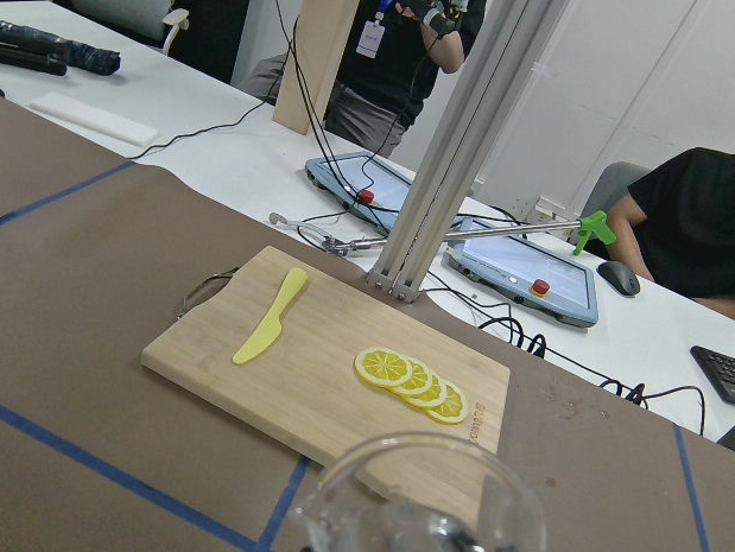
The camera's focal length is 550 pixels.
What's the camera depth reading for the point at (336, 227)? 1005mm.
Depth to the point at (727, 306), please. 1523mm.
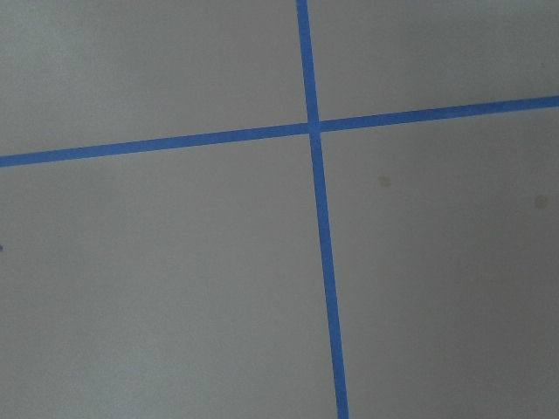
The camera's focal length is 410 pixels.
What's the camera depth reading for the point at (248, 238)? 368mm.
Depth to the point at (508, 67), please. 356mm.
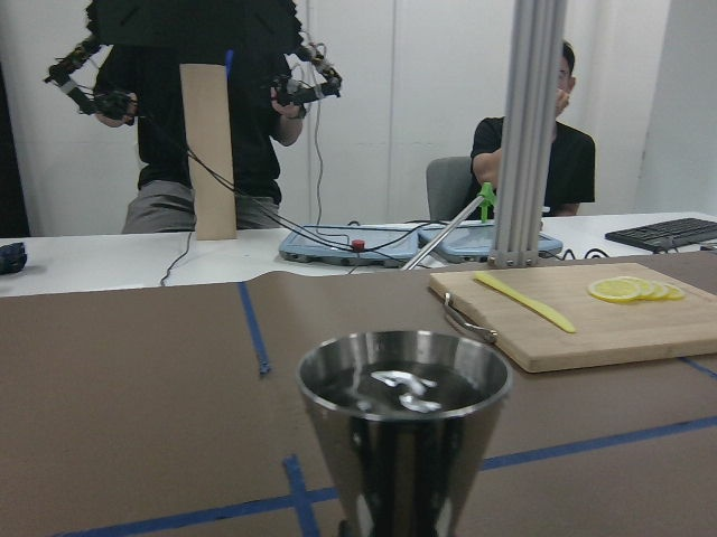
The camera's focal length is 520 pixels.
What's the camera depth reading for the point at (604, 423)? 405mm.
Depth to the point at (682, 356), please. 514mm.
